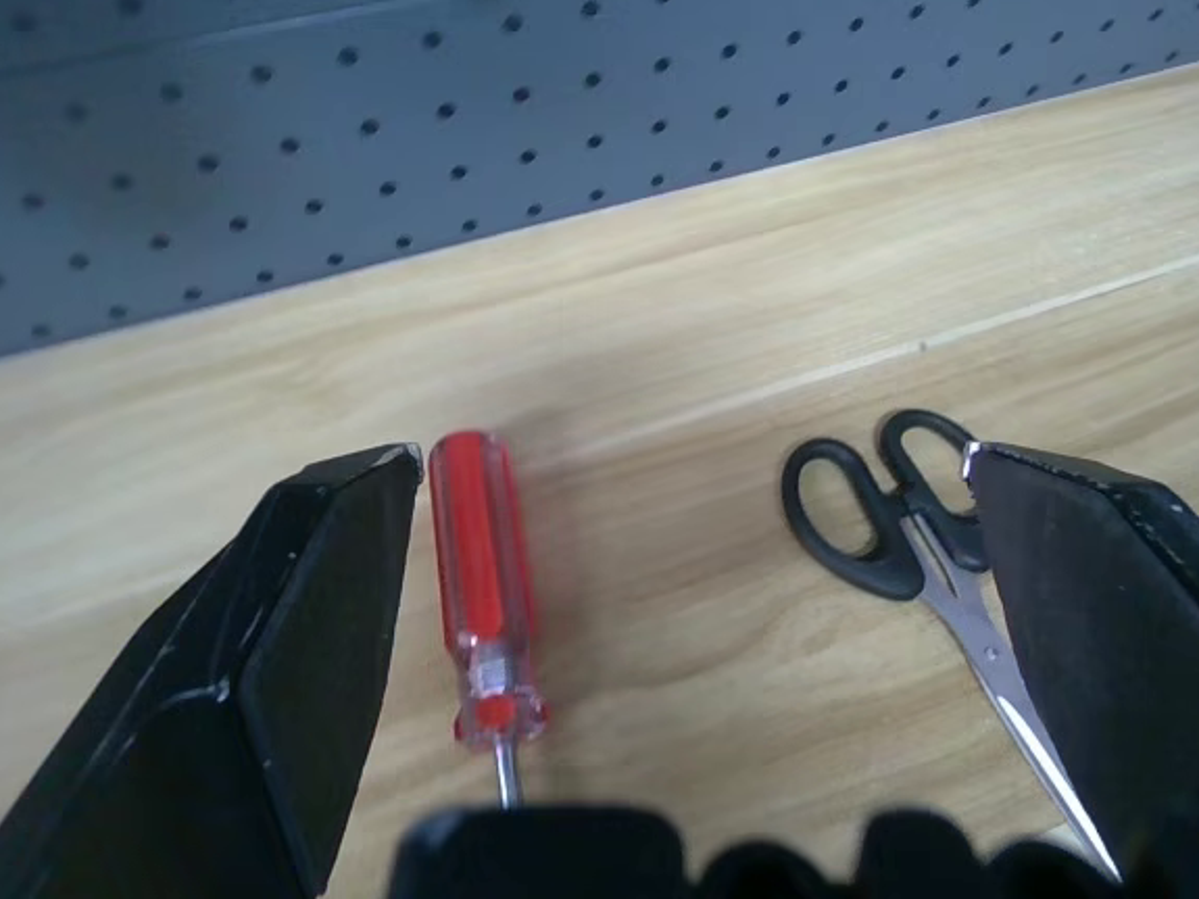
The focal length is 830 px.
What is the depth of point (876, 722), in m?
0.20
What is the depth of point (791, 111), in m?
0.30
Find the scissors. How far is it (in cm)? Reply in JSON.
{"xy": [883, 514], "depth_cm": 22.9}
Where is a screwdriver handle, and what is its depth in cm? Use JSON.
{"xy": [482, 585], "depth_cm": 19.3}
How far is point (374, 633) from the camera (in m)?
0.09
